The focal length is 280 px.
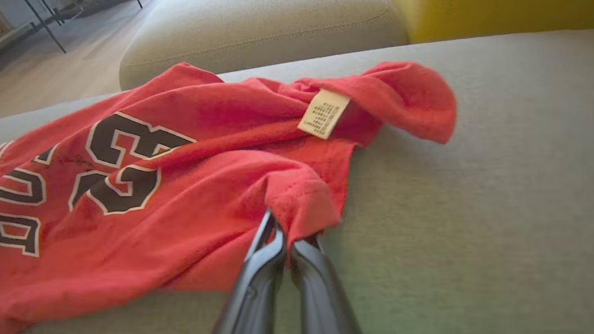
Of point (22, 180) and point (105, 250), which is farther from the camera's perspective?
point (22, 180)

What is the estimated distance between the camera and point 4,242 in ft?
0.538

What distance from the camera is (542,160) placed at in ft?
0.579

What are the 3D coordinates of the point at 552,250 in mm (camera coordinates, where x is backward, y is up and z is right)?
(-141, -41, 127)

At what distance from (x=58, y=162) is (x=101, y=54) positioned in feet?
5.483

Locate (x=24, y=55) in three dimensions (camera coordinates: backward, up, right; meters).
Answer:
(-1.723, 0.754, -1.847)

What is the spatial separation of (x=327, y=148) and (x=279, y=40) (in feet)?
1.282

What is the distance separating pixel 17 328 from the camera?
13.8 cm

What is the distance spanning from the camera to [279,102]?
176 millimetres

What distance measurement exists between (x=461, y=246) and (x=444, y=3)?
15.62 inches

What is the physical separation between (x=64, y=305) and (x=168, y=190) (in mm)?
73

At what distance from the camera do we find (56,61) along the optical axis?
1.519 meters

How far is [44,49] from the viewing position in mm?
1739

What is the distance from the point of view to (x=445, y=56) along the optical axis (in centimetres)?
27.9

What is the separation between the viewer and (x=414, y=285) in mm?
138

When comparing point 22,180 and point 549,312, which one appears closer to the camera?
point 549,312

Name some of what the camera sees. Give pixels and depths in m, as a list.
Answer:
- cloth (165, 202): 0.142 m

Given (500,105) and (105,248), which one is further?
(500,105)
